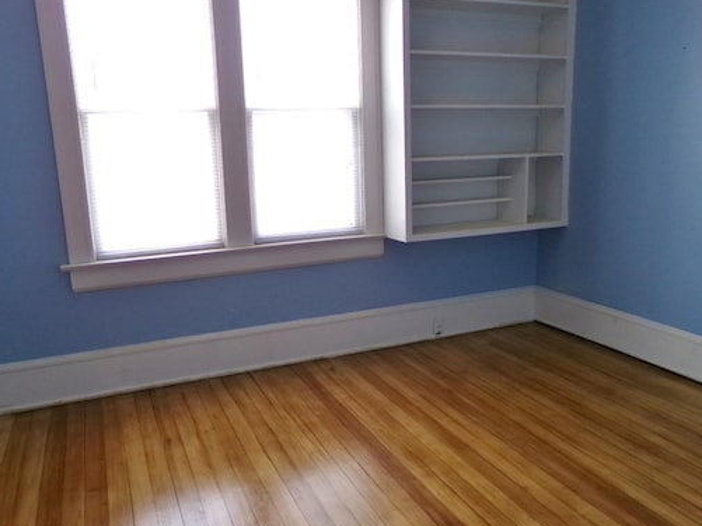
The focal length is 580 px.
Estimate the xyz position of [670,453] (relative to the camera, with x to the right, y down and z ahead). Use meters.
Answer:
(1.40, 0.84, 2.50)

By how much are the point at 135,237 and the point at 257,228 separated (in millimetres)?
690

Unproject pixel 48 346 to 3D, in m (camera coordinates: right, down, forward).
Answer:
(-1.65, 0.45, 3.15)

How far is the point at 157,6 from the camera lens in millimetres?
3058

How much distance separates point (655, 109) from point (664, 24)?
0.46 m

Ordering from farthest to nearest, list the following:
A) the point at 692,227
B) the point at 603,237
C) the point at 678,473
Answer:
the point at 603,237 > the point at 692,227 > the point at 678,473

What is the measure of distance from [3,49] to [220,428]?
2142 millimetres

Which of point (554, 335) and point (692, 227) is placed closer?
point (692, 227)

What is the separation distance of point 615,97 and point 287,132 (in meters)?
2.02

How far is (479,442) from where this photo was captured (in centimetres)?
265

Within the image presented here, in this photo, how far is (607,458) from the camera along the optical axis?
2484mm

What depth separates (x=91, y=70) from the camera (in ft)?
9.87

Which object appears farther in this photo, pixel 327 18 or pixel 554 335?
pixel 554 335

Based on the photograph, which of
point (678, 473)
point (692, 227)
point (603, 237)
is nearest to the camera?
point (678, 473)

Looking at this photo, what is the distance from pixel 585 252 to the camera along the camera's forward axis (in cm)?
390

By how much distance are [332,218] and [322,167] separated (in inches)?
13.1

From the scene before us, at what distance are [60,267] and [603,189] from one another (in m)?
3.27

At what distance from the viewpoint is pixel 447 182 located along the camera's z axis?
379 cm

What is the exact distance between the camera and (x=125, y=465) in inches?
101

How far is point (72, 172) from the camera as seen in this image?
302 cm

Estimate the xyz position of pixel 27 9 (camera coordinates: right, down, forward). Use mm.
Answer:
(-1583, -1244, 2834)

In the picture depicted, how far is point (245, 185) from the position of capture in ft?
11.0

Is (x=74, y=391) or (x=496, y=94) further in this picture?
(x=496, y=94)
